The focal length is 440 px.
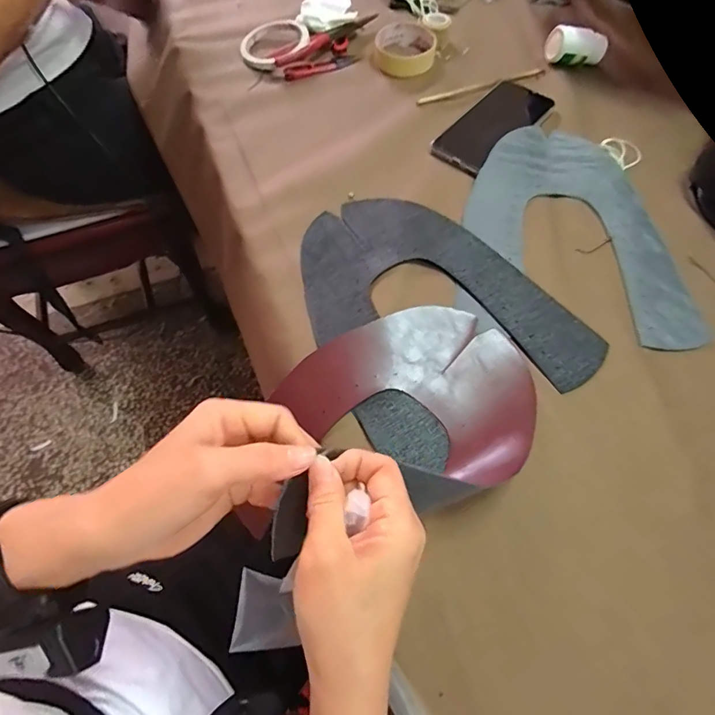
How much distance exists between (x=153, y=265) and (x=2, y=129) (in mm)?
641

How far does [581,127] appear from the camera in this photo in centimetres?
54.9

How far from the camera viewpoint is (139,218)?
0.820m

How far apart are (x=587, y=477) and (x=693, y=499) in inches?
2.85

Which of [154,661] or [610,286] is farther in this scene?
[610,286]

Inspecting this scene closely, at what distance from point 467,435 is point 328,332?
0.148 m

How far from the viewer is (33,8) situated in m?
0.561

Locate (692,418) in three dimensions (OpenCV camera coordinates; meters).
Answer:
(0.273, 0.050, 0.361)

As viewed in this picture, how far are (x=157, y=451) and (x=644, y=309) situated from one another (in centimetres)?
42.1

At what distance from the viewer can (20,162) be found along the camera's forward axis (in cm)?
69.5

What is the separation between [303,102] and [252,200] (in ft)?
0.563

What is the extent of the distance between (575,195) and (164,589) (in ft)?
1.859

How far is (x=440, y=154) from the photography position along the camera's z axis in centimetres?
49.8

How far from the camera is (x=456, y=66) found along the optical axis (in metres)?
0.579

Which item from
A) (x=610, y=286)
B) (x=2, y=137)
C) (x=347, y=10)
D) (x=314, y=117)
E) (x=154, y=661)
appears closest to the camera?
(x=154, y=661)

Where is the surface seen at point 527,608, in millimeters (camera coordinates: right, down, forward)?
(136, 201, 355)

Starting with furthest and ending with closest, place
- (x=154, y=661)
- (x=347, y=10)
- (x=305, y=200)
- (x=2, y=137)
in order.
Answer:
(x=2, y=137) > (x=347, y=10) > (x=305, y=200) > (x=154, y=661)

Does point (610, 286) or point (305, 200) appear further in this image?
point (305, 200)

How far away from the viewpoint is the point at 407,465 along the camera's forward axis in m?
0.276

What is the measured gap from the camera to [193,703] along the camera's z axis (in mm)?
322

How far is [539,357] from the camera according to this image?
38.7cm

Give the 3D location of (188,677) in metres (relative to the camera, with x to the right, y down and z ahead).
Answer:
(-0.129, 0.244, 0.339)

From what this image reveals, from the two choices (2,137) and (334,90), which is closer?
(334,90)
